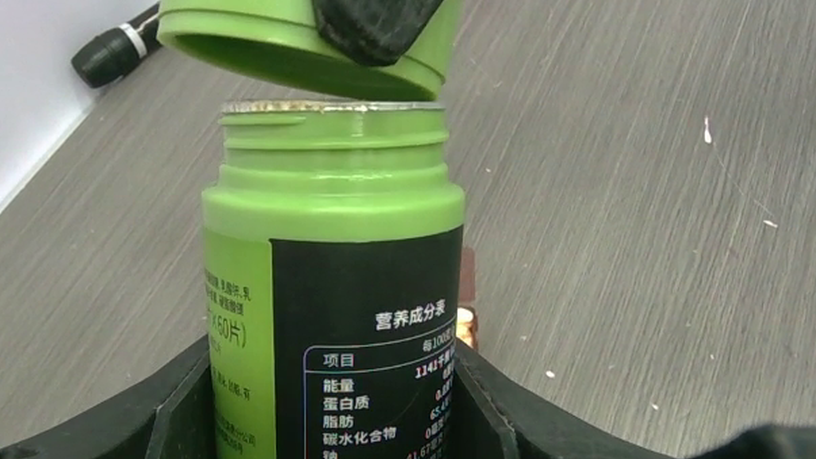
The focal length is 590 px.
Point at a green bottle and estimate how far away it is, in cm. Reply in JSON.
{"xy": [334, 203], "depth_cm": 8.7}
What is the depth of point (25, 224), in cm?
54.6
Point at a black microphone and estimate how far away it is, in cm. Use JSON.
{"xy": [111, 54], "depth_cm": 60.1}
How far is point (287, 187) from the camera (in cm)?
8.9
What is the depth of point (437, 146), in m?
0.095
